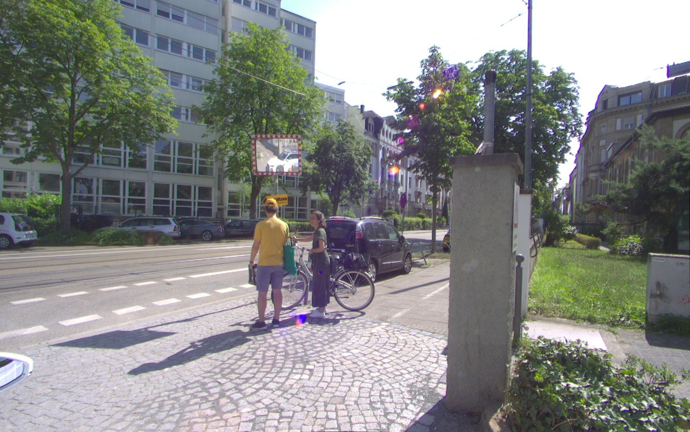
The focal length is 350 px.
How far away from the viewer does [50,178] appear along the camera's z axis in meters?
29.5

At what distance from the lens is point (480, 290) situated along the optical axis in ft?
26.3

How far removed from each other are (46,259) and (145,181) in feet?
67.1

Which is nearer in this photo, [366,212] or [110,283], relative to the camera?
[110,283]

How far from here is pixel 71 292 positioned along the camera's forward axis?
703 centimetres

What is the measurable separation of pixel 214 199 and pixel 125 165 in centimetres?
761

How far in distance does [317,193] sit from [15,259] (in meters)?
31.8

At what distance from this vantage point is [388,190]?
66.6 meters

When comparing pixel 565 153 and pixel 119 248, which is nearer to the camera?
pixel 119 248

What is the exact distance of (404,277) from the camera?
1017cm

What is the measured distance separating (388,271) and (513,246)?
741 cm

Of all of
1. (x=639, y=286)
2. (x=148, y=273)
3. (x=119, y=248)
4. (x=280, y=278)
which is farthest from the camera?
(x=119, y=248)

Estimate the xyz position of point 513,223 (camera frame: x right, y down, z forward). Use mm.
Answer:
(1246, 8, 2618)

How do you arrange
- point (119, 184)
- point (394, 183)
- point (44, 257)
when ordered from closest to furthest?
1. point (44, 257)
2. point (119, 184)
3. point (394, 183)

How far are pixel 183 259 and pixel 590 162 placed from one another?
206 ft

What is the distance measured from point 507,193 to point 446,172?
580 inches

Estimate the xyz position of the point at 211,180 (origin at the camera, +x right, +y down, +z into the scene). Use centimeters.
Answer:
(-1255, -377, 3315)

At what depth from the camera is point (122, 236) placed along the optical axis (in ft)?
58.9

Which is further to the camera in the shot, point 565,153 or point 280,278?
point 565,153

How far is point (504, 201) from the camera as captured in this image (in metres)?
2.63

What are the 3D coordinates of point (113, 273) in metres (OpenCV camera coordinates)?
(-6.08, 1.27, 9.25)

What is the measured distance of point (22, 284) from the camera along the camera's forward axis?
7.49m

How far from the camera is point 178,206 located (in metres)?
31.7
